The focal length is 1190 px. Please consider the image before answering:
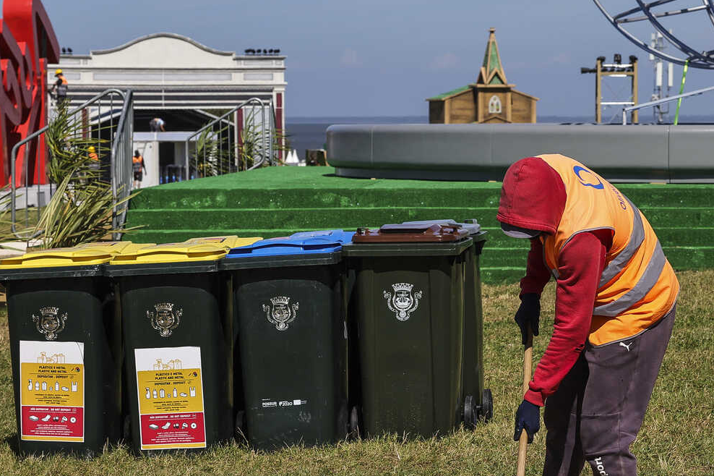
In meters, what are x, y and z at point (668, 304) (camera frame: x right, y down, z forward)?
(1.17, 0.25, 4.42)

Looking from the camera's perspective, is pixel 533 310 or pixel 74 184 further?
pixel 74 184

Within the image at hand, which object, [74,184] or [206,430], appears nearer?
[206,430]

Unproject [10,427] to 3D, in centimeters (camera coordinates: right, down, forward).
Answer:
(-214, 118, 766)

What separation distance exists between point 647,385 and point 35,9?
2490cm

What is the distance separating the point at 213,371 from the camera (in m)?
6.78

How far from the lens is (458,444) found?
673 centimetres

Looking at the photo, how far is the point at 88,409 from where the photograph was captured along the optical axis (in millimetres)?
6831

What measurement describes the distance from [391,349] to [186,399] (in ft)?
3.86

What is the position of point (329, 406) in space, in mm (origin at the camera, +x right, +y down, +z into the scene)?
(-148, 950, 6801)

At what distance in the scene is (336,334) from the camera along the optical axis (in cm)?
679

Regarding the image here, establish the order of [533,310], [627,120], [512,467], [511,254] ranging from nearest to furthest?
1. [533,310]
2. [512,467]
3. [511,254]
4. [627,120]

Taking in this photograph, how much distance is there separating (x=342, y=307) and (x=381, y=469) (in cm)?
98

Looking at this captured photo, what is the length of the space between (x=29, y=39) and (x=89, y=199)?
15300 millimetres

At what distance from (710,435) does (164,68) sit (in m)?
46.3

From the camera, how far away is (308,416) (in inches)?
268

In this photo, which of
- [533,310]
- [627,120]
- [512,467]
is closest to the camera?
[533,310]

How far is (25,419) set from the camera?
22.8ft

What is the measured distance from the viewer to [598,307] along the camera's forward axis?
4.38m

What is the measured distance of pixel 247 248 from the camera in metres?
6.92

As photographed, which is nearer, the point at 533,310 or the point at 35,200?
the point at 533,310

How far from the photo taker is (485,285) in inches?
495

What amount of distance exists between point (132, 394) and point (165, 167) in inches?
1022
